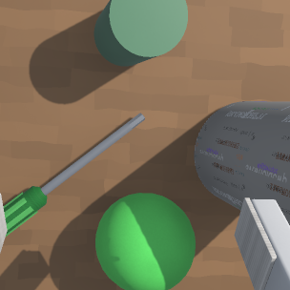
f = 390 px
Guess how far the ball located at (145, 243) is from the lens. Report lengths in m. 0.195 meters
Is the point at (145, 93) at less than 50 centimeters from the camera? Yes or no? yes
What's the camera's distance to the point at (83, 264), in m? 0.245 meters
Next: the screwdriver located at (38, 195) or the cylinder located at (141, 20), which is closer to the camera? the cylinder
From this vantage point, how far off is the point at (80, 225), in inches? 9.5 inches
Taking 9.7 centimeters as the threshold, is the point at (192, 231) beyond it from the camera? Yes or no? yes
